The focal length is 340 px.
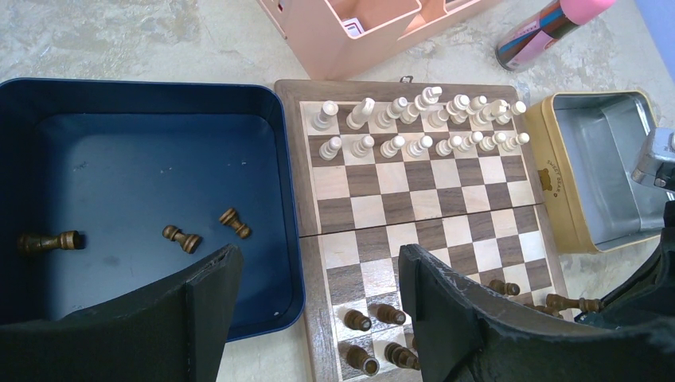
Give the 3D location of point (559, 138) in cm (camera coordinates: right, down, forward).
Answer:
(23.6, -6.0, 36.9)

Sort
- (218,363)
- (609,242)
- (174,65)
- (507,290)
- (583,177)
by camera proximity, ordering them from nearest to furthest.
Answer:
1. (218,363)
2. (174,65)
3. (507,290)
4. (609,242)
5. (583,177)

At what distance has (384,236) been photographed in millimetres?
308

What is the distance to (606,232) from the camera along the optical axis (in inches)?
17.37

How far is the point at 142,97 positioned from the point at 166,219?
0.312ft

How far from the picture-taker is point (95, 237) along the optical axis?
255mm

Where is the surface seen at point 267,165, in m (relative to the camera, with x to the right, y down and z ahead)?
(-0.068, -0.026, 0.309)

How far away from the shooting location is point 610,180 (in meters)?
0.474

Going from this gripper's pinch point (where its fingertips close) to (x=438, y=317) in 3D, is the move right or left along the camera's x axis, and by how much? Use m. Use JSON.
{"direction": "right", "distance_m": 0.035}

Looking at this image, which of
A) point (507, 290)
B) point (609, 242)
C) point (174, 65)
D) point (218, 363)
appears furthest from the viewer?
point (609, 242)

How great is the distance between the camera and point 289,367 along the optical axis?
28.3 centimetres

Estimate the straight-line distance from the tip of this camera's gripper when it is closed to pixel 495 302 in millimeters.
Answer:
78

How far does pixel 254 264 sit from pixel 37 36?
253 millimetres

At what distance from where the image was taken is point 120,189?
10.51 inches

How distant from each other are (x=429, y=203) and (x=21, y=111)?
12.78 inches

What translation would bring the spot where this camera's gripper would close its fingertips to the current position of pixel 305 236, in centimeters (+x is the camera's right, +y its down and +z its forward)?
(-2.3, 1.0, 13.7)

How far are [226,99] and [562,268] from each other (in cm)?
41.5

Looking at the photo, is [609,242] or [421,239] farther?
[609,242]

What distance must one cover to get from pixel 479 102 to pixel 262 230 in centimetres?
23.7

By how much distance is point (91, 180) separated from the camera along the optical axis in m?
0.261

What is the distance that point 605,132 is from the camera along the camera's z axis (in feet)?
1.579

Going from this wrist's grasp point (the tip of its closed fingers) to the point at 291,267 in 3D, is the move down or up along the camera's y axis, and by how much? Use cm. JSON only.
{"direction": "down", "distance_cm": 3.7}

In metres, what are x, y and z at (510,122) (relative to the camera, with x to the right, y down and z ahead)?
(0.193, -0.082, 0.391)

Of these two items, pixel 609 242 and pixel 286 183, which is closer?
pixel 286 183

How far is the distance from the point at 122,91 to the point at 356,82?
19.7 centimetres

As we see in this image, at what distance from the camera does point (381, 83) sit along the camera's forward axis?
342 millimetres
